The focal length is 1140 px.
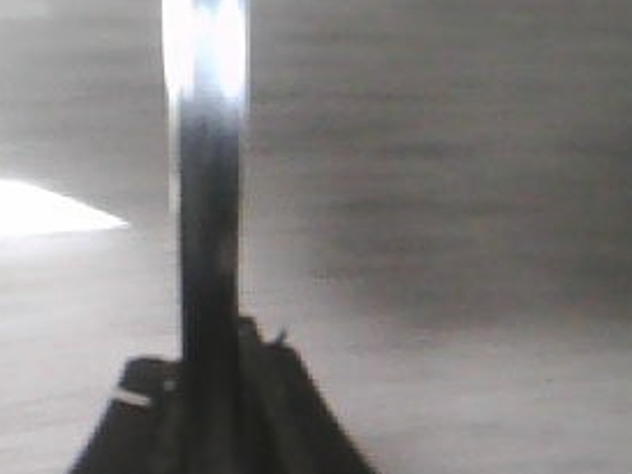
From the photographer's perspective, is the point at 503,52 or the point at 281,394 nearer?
the point at 281,394

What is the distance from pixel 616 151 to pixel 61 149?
7.7 centimetres

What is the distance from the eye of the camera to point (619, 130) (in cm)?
16.1

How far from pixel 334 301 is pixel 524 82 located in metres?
0.041

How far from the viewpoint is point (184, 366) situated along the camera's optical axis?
0.110 meters

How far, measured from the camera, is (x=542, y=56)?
0.157 metres

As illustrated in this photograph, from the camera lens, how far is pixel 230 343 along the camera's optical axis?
112 millimetres

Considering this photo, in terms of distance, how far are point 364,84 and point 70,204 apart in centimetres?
4.5

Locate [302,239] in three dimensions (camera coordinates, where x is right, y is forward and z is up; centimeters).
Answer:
(-0.2, 16.4, 0.0)

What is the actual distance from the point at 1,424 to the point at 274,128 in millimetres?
62

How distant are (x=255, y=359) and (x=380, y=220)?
0.183ft

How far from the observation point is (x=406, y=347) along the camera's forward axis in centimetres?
17.0

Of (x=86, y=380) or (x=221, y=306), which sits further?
(x=86, y=380)

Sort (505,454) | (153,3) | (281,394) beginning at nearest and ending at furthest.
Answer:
(281,394)
(153,3)
(505,454)

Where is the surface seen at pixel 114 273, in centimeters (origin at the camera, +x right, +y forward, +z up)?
(-2.9, 16.5, -0.5)

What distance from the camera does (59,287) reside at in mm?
166

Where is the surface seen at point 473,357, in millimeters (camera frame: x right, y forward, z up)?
(22, 171, -17)

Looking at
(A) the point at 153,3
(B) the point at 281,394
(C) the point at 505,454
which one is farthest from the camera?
(C) the point at 505,454

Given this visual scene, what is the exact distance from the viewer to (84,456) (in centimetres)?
9.2

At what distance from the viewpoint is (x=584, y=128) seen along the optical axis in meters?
0.160

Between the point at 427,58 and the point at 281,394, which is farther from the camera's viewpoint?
the point at 427,58

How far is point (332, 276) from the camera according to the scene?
16.6 cm
